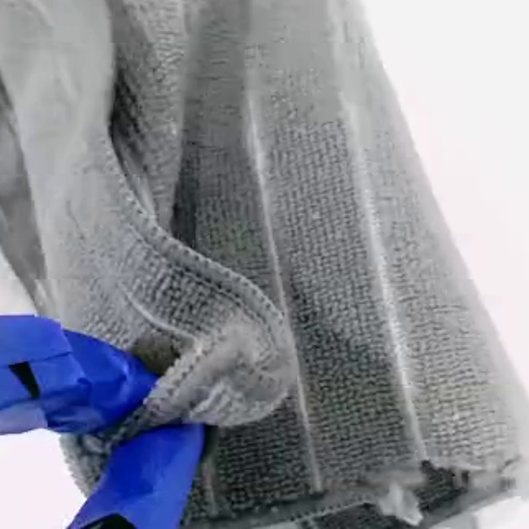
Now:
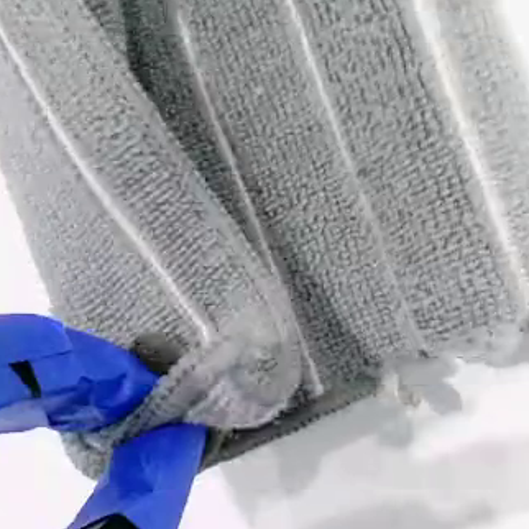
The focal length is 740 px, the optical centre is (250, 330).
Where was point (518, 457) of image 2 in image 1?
out of view
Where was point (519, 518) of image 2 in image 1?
out of view
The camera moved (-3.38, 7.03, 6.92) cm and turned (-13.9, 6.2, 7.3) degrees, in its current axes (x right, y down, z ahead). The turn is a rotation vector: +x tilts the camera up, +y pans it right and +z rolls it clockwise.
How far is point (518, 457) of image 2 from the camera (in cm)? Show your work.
Same point in image 1: out of view, so can't triangulate
Depth by eye: about 16.5 cm
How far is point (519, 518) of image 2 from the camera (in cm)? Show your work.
Same point in image 1: out of view, so can't triangulate
Depth by eye: about 16.8 cm
